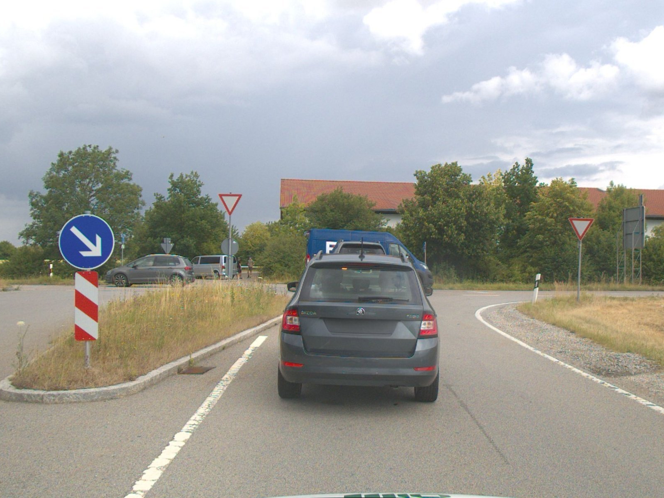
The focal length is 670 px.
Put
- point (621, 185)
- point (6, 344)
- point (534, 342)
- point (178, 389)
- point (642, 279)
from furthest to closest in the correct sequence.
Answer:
point (621, 185)
point (642, 279)
point (534, 342)
point (6, 344)
point (178, 389)

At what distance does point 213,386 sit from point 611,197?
5357 centimetres

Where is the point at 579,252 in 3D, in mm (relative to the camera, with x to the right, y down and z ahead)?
(17262, 241, 46038)

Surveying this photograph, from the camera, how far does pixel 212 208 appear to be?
60.6 metres

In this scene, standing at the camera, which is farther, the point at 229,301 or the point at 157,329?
the point at 229,301

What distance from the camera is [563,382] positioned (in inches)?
318

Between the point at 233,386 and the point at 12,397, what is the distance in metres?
2.18

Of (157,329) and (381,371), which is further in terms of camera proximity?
(157,329)

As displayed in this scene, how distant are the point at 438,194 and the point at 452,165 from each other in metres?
2.50

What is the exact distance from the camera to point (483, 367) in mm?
9054

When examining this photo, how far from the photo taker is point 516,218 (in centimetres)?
5341

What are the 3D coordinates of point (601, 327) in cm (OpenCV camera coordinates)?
(603, 166, 1474)

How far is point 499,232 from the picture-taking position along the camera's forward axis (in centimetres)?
5403

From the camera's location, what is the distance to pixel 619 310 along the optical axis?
19583 millimetres

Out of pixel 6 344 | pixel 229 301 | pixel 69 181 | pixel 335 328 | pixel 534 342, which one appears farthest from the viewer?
pixel 69 181

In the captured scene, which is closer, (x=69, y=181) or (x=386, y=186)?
(x=69, y=181)

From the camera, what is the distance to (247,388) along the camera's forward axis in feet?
24.2

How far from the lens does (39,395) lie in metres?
6.61

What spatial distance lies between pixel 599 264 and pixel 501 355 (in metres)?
39.4

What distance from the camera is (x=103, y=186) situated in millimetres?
46555

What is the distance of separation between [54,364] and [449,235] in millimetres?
38751

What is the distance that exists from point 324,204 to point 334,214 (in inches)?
83.9

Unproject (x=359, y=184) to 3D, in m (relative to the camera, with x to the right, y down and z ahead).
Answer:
(3.02, -6.87, 74.30)
